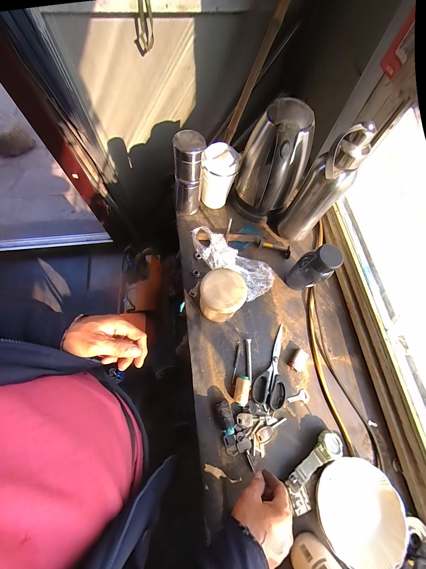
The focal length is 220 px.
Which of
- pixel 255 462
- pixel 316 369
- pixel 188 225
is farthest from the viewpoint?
pixel 188 225

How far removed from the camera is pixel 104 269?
1.269 m

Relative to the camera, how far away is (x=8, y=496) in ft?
0.497

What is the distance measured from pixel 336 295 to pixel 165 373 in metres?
0.883

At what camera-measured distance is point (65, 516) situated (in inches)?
7.08

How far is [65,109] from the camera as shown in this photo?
602mm

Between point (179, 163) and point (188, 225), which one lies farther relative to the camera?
point (188, 225)

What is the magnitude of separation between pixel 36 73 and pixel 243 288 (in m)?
0.700

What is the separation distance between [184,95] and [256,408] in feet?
3.188

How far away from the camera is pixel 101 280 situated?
128.1 cm

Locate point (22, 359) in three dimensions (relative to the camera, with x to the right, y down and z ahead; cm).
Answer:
(-19.2, 7.5, 21.8)

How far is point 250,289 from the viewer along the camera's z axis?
0.505 meters

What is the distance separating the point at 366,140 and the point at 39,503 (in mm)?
561

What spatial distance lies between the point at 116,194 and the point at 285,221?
0.807 metres

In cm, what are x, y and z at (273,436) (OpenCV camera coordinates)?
(11.7, 29.4, 41.8)

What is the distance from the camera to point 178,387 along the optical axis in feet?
3.504

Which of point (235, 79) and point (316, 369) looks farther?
point (235, 79)

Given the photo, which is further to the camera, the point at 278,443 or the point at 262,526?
the point at 278,443

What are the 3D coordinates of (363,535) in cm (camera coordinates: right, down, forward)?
(25.2, 42.0, 36.3)

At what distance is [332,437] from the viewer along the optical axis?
1.355ft

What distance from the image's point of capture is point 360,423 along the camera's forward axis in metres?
0.441

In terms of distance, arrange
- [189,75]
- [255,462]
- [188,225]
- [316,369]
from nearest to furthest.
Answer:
[255,462] < [316,369] < [188,225] < [189,75]

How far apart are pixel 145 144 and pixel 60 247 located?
723 millimetres
